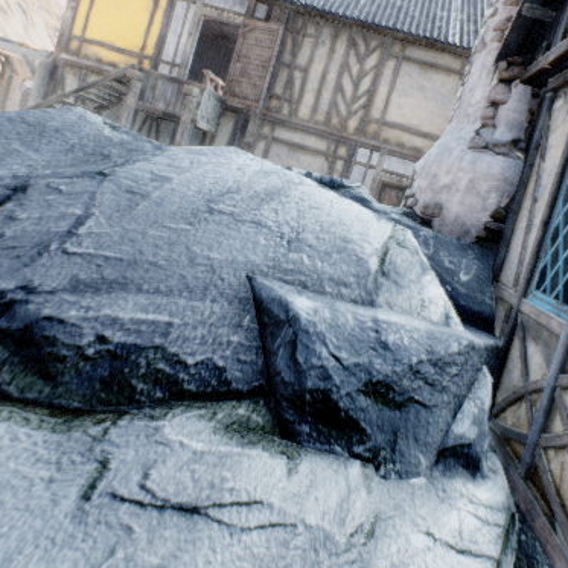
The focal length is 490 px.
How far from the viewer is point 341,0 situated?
11.8m

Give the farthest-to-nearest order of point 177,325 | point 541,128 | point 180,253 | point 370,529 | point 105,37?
1. point 105,37
2. point 541,128
3. point 180,253
4. point 177,325
5. point 370,529

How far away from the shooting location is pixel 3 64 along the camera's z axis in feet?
53.2

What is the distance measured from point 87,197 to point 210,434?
5.43 ft

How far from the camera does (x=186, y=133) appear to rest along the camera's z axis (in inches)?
433

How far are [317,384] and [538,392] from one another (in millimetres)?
1516

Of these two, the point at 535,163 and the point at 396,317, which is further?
the point at 535,163

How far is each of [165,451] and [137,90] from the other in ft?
34.7

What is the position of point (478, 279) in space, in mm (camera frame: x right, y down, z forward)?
(1789, -67, 4425)

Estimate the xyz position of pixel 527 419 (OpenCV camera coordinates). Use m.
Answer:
(1.55, 0.83, 3.20)

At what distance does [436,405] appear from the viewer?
3.00m

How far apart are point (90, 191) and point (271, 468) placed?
6.50 feet

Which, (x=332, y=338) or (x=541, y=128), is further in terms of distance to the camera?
(x=541, y=128)

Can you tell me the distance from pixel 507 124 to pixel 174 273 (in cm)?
361

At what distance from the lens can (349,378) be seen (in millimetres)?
2766

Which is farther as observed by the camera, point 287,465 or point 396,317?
point 396,317

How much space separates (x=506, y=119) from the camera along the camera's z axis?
14.9 feet

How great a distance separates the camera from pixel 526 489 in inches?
117

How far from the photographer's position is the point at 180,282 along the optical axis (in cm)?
294

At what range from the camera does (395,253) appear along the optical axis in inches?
149

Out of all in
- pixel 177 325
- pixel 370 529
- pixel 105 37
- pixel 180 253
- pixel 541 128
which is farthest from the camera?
pixel 105 37

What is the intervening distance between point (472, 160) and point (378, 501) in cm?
329

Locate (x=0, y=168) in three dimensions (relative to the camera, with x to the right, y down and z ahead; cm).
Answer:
(-182, -77, 314)
